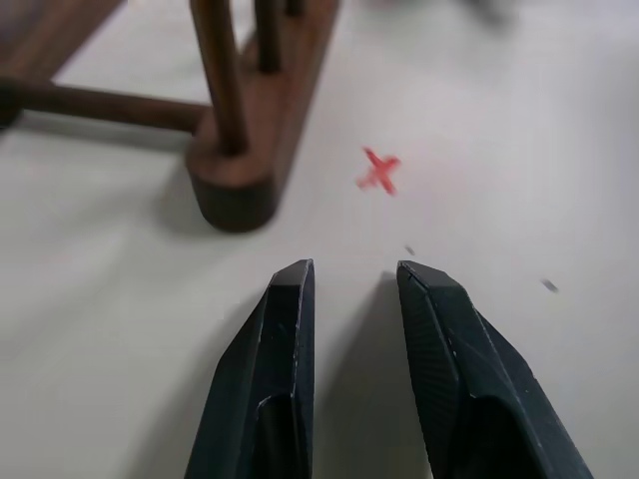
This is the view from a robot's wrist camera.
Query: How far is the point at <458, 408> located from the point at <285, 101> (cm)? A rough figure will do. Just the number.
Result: 10
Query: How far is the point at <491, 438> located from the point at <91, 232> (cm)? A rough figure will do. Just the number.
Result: 11
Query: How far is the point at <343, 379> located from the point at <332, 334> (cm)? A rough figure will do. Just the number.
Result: 1
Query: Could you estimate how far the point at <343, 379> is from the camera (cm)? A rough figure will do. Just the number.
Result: 9
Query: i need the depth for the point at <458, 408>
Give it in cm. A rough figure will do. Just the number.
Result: 6
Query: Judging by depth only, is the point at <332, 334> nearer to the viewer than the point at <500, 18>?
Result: Yes.
